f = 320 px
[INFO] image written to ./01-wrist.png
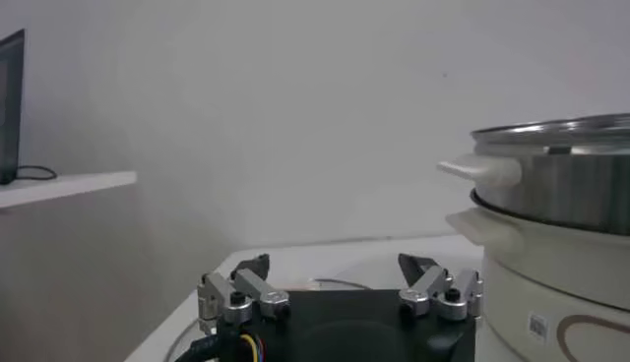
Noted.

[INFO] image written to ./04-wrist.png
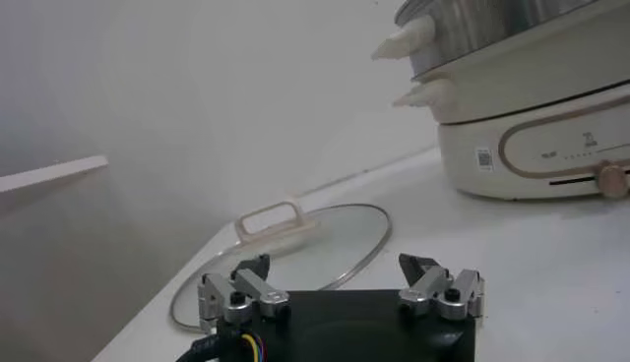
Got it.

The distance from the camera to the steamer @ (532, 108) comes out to 26.5 centimeters.
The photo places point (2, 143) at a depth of 75.5 centimeters.
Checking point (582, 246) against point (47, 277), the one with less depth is point (582, 246).
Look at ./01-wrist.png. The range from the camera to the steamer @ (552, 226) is 24.9 centimeters.
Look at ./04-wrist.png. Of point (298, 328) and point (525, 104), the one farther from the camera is point (525, 104).
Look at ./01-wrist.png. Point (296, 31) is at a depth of 65.4 centimeters.
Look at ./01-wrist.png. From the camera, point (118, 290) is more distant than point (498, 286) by 49.1 centimeters.
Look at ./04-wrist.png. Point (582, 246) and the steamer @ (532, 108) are 11.4 centimeters apart.
